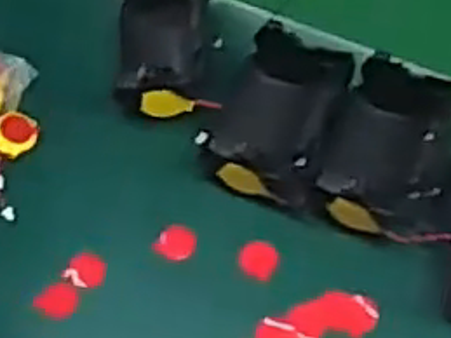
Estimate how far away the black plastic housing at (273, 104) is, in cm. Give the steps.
Edges: (295, 35), (238, 194)
Real size ≈ 7.6 cm
Size in the image = √((295 − 238)² + (194 − 35)²) = 169 px
Focal length ≈ 1040 px
Depth = focal length × real size / size in the image = 1040 × 7.6 / 169 = 46.8 cm
